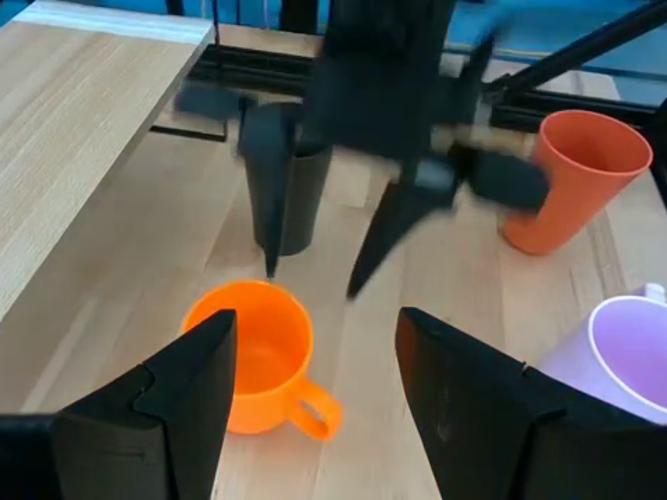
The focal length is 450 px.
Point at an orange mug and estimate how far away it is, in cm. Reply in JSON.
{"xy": [264, 349], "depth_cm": 37.5}
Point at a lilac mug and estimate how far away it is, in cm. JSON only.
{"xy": [635, 359], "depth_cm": 33.9}
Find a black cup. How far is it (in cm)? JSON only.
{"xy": [307, 165], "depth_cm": 35.4}
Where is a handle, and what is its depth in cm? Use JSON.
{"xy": [311, 395], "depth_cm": 30.4}
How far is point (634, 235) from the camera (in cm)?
48.7
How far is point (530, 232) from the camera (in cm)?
44.4
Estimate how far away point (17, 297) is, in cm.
24.4
